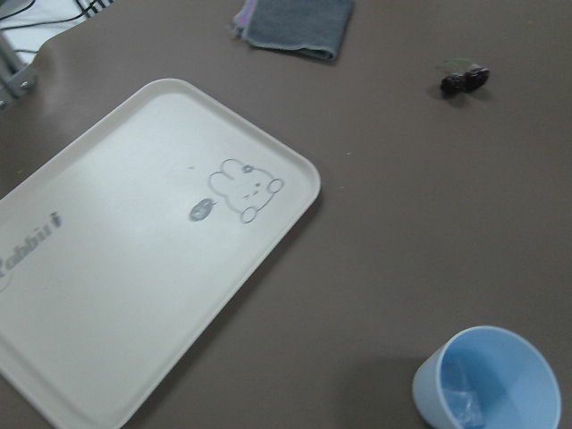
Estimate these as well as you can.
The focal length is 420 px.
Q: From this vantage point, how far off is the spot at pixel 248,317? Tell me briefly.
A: About 39.3 cm from the camera.
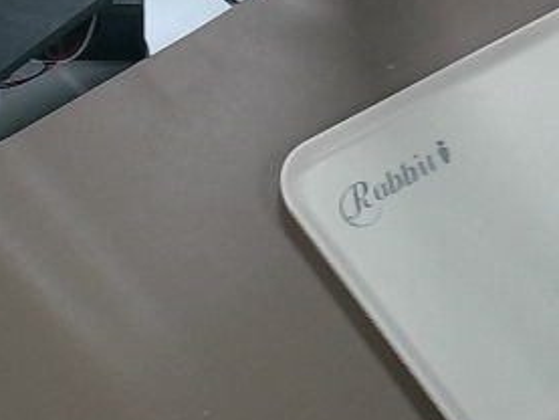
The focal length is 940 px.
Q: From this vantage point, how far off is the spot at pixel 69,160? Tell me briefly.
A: About 53.8 cm from the camera.
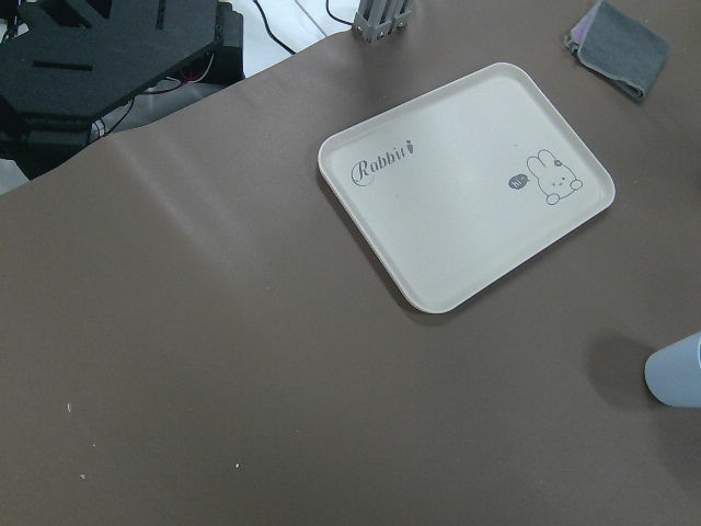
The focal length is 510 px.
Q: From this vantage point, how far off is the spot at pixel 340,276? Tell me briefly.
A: About 49.8 cm from the camera.
